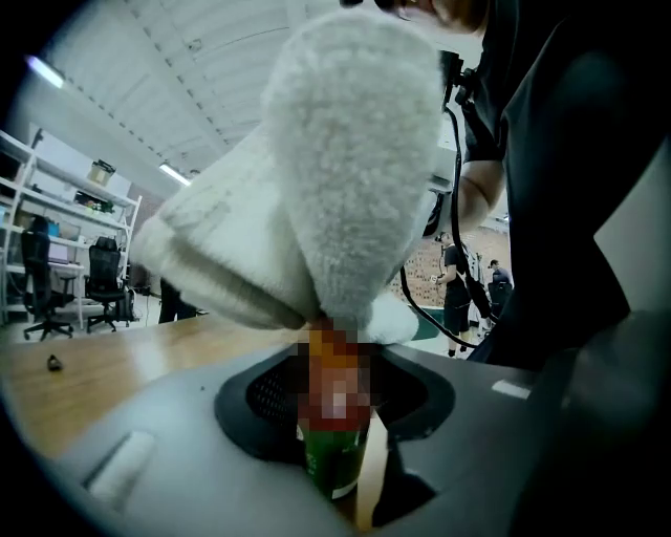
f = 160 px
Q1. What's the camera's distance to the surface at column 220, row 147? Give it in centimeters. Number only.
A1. 182.4

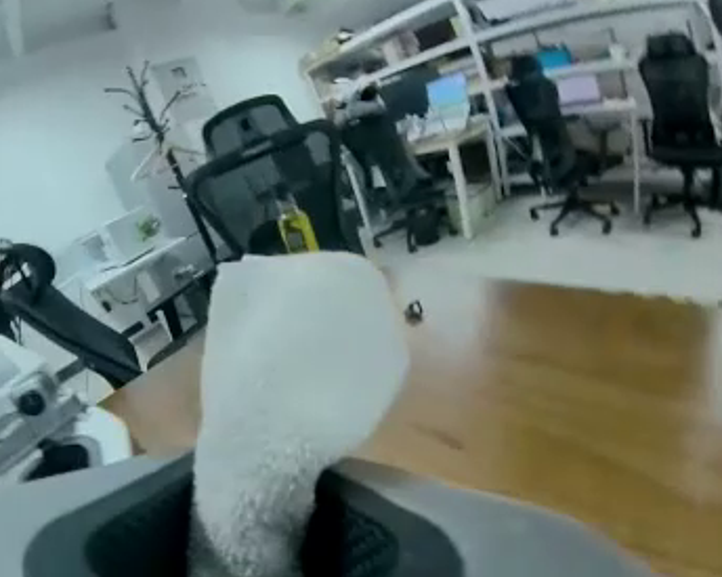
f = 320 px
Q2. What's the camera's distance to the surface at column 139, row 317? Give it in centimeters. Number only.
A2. 216.7

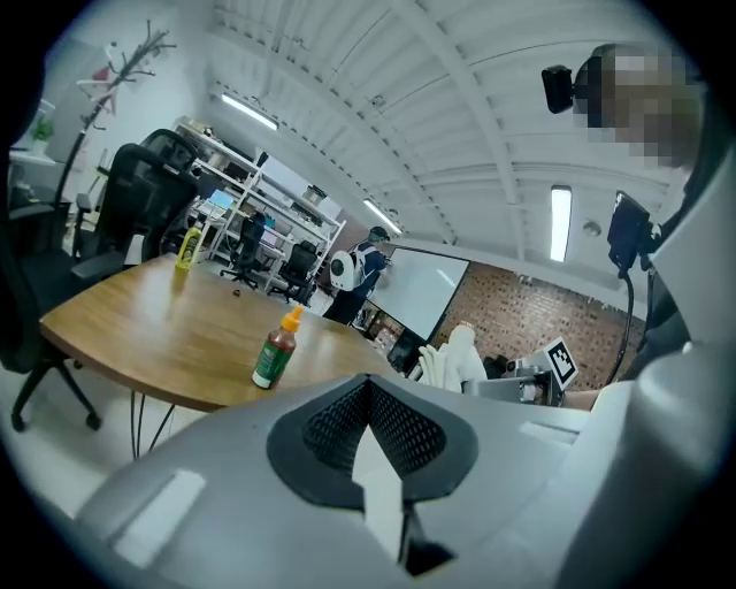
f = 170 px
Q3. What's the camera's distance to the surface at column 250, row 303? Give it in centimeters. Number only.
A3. 56.4

